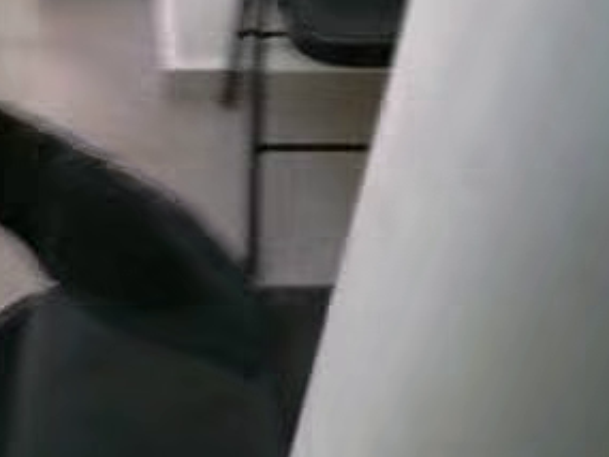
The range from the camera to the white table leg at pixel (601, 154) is 5.8 centimeters.
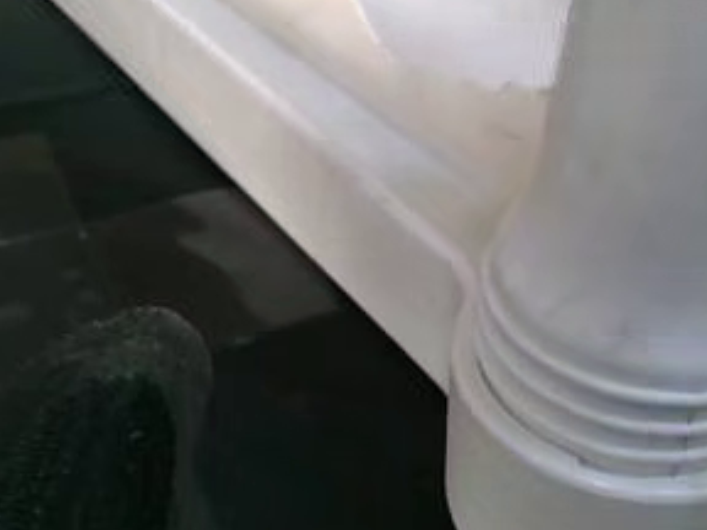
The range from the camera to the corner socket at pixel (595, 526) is 13.4 centimeters.
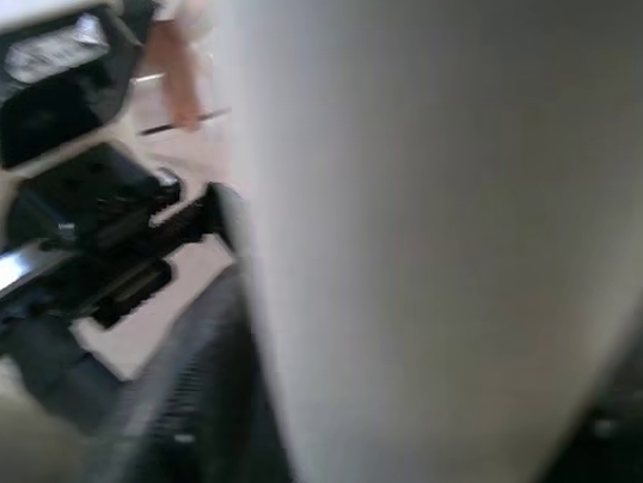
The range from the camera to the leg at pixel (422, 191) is 4.6 centimeters.
